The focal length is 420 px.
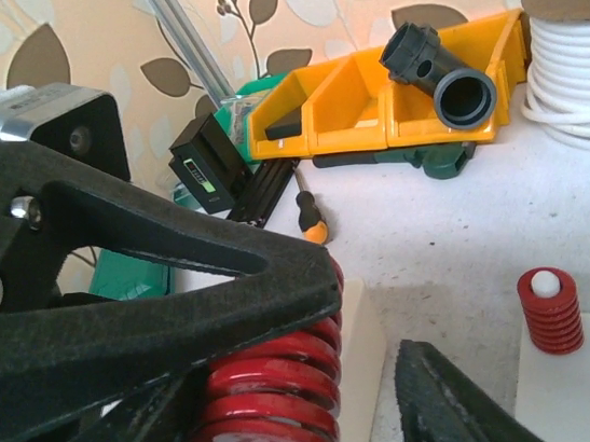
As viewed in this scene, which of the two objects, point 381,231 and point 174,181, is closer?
point 381,231

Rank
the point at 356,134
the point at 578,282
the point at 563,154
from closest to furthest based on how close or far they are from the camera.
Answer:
the point at 578,282 → the point at 563,154 → the point at 356,134

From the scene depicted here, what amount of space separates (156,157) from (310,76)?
1.007 feet

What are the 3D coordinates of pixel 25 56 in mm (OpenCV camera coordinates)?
(-389, -237, 596)

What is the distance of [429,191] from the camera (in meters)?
0.446

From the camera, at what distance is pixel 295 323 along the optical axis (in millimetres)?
79

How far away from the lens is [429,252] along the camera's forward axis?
0.385 metres

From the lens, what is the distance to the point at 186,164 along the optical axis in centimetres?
58.6

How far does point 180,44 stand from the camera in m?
0.766

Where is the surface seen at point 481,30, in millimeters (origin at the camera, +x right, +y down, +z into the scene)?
(223, -228, 499)

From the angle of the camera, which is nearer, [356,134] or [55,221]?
[55,221]

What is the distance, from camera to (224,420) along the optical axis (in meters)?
0.071

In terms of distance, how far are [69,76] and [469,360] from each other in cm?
66.8

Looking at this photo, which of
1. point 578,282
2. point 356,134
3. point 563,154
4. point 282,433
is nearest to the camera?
point 282,433

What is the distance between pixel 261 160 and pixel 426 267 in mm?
356

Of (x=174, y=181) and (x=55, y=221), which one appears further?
(x=174, y=181)

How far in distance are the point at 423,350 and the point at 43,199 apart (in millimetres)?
81

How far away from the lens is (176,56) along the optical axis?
0.774m

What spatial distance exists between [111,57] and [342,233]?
19.94 inches

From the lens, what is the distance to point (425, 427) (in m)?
0.079

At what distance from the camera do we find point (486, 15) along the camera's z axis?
50.8cm

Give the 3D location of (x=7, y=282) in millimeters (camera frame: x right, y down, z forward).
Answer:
(-49, 11, 71)

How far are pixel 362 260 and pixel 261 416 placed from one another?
1.171 feet
